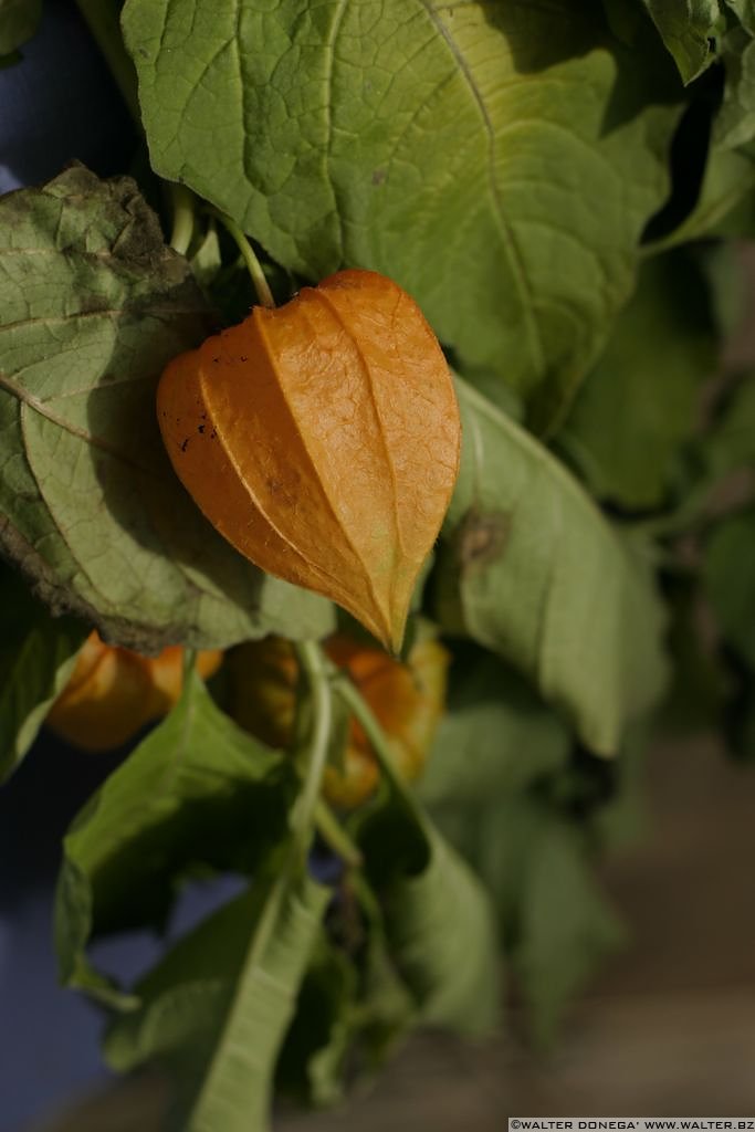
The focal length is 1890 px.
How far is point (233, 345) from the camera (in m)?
0.257
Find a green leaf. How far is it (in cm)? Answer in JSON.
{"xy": [547, 580], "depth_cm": 31.4}
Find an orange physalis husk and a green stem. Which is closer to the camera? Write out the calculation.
Orange physalis husk: at (324, 440), depth ≈ 25.4 cm
Green stem: at (316, 741), depth ≈ 31.2 cm
Depths: 25.4 < 31.2
Closer: orange physalis husk
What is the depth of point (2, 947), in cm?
36.5
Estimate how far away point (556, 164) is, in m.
0.284
